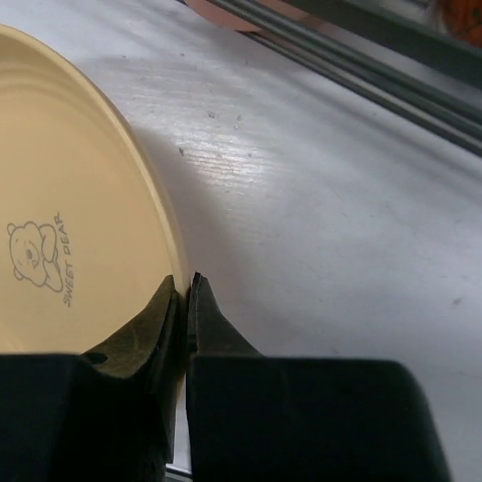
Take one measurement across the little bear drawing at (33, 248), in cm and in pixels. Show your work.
True size ≈ 3.1 cm
Opposite edges: (30, 221), (38, 285)
Apparent size = √((38 - 30)² + (285 - 221)²) = 64 px
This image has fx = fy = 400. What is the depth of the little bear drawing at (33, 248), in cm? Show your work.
Distance from the camera = focal length × true size / apparent size = 400 × 3.1 / 64 = 19.4 cm
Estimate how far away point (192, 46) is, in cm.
20.2
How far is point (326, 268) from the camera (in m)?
0.19
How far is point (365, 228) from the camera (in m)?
0.18
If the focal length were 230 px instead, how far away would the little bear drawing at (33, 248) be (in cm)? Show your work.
Distance from the camera = focal length × true size / apparent size = 230 × 3.1 / 64 = 11.1 cm
